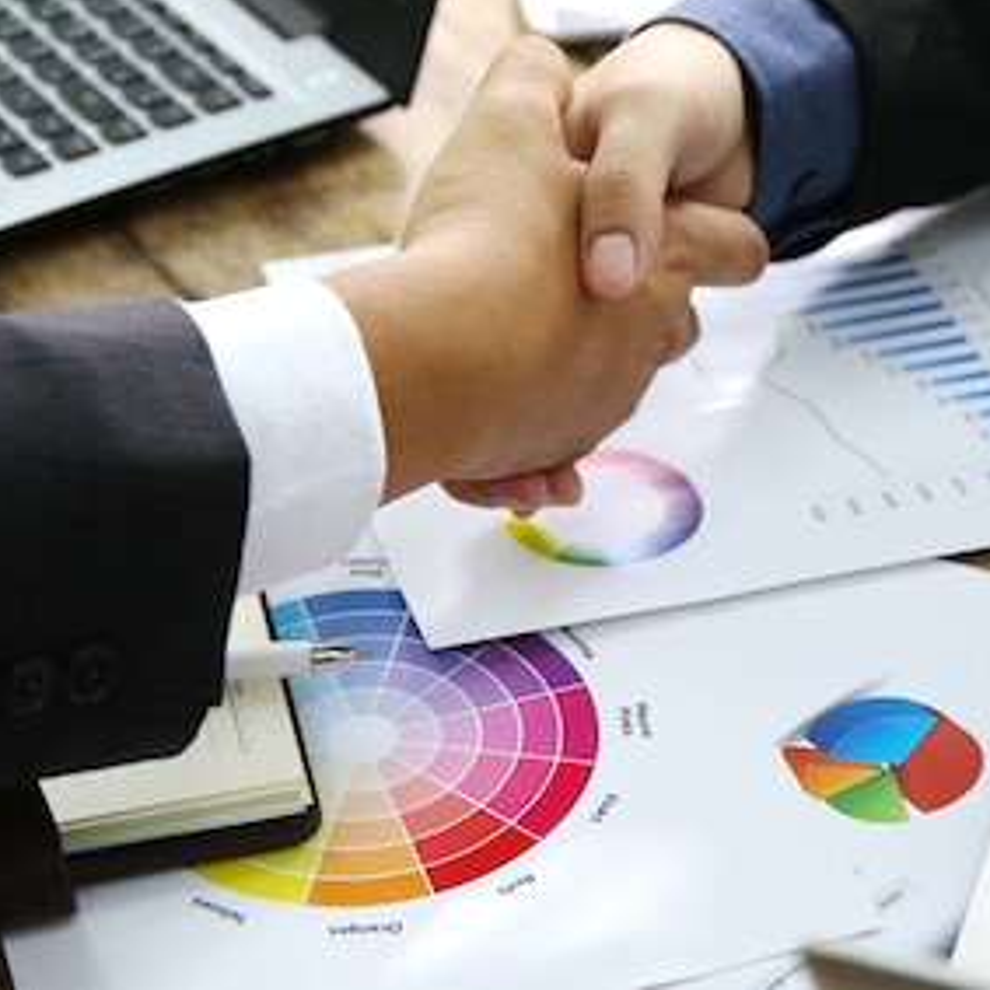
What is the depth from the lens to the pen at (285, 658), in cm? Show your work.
Opposite edges: (224, 663), (362, 654)
Actual span across the line of sight ≈ 4.7 cm
Span in pixels = √((362 - 224)² + (663 - 654)²) = 138 px
Focal length ≈ 2570 px
Depth = focal length × actual span / span in pixels = 2570 × 4.7 / 138 = 87.5 cm
